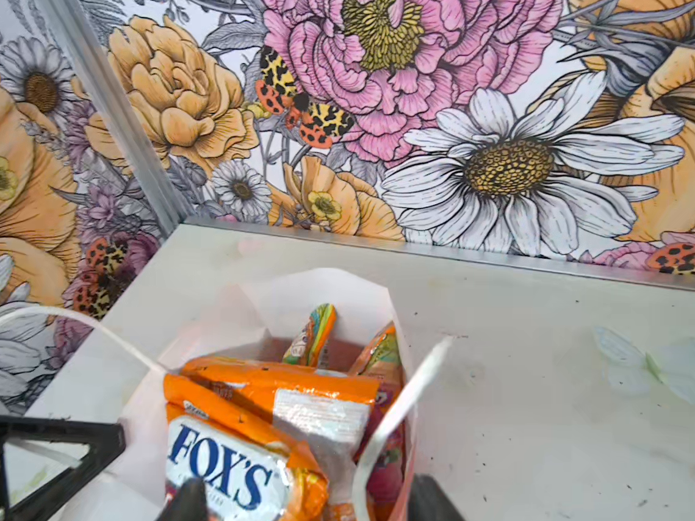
(1) The multicolour packet located at x=307, y=348 sideways from the fingers: how far? Tell me briefly.
Solution: 0.004 m right, approximately.
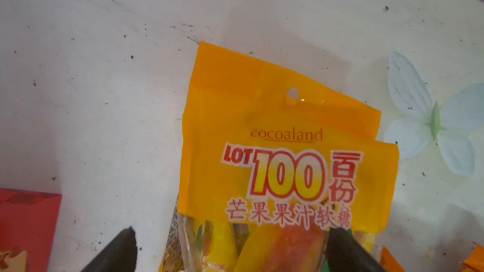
(2) The yellow-orange snack packet located at x=288, y=169 sideways from the fingers: how far? Tell me briefly.
Solution: 0.034 m right, approximately.
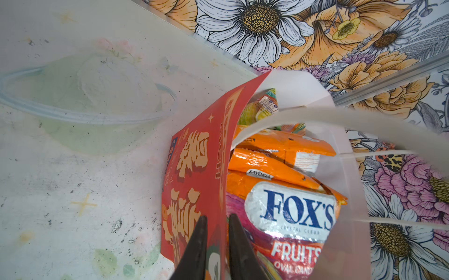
(3) The orange packet located at x=248, y=161 sideways from the fingers: how far? Tell me briefly.
Solution: 0.024 m right, approximately.
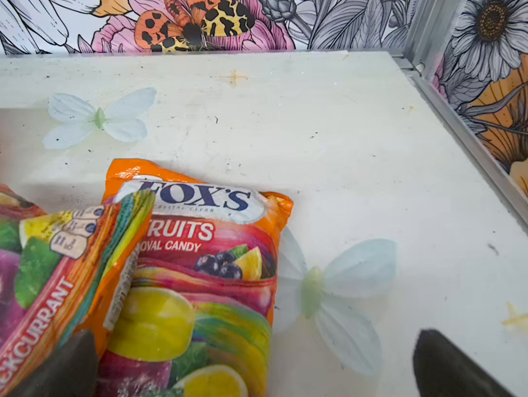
(4) The pink multicolour packet located at x=183, y=373 sideways from the fingers: how far? Tell me briefly.
Solution: 0.029 m left, approximately.
